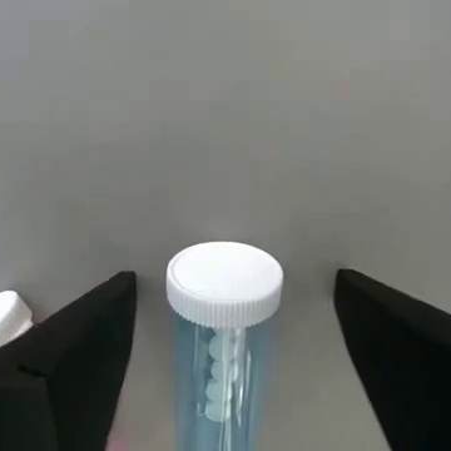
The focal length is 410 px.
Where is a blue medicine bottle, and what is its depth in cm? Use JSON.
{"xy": [223, 363], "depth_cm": 10.1}
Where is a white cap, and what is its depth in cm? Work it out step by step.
Location: (224, 282)
Endpoints: (167, 285), (282, 285)
Size in pixels = 282 − 167 = 115 px
Real size ≈ 2.5 cm
Depth = focal length × real size / size in pixels = 410 × 2.5 / 115 = 8.9 cm
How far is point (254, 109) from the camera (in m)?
0.09
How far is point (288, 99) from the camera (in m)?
0.09
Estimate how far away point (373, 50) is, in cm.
8.1
